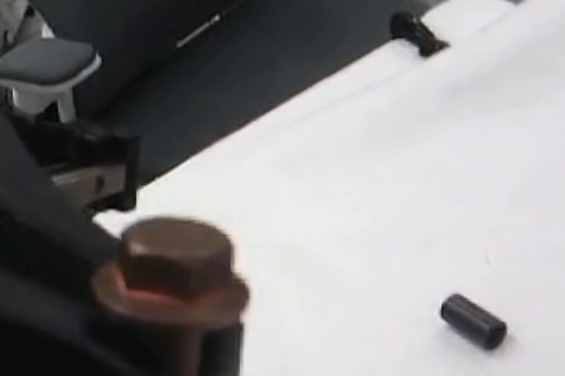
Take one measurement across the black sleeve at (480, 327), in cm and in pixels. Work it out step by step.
Physical span ≈ 3.8 cm
Edge pixels: (442, 302), (503, 342)
Span in the image = √((503 - 442)² + (342 - 302)²) = 73 px
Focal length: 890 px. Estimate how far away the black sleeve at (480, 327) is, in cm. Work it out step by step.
Depth = focal length · physical span / span in the image = 890 · 3.8 / 73 = 46.3 cm
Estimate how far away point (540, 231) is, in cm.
52.0
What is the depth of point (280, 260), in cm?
57.9
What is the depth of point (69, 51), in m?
1.189
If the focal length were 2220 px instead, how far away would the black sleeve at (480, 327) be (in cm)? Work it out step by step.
Depth = focal length · physical span / span in the image = 2220 · 3.8 / 73 = 115.6 cm
